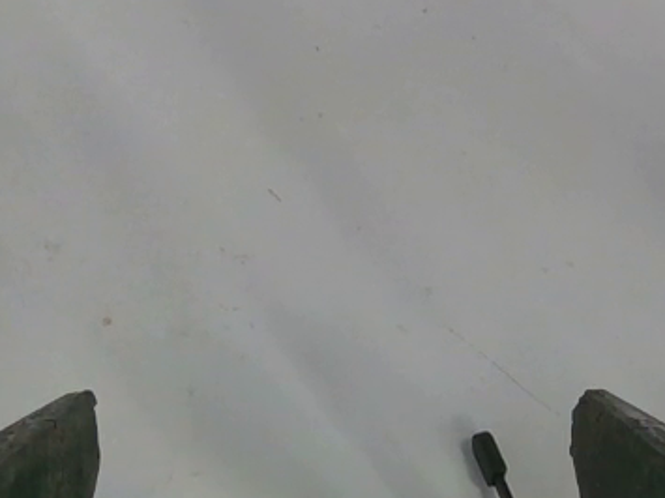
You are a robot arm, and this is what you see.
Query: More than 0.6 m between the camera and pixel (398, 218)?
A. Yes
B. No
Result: B
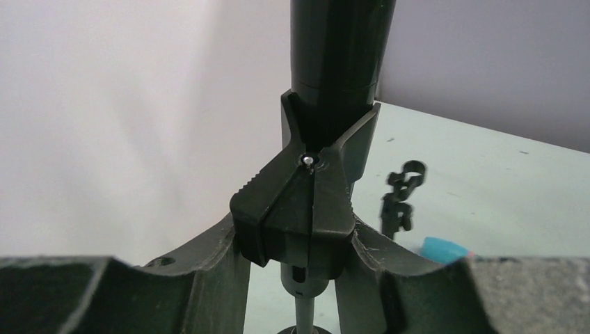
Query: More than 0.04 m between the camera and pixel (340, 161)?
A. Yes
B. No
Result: A
